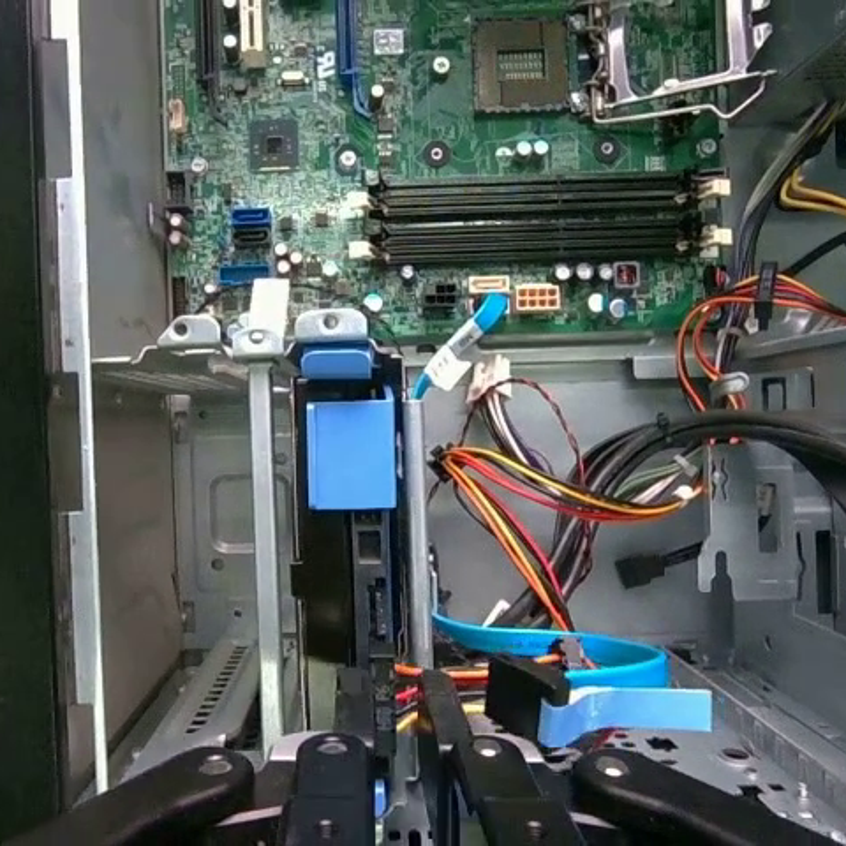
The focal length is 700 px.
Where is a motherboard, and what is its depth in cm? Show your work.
Location: (399, 157)
Endpoints: (168, 170), (716, 170)
Span in pixels = 716 - 168 = 548 px
Physical span ≈ 23.5 cm
Distance from the camera = focal length * physical span / span in pixels = 700 * 23.5 / 548 = 30.0 cm
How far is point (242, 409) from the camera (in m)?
0.320
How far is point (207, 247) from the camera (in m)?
0.306
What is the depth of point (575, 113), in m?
0.303
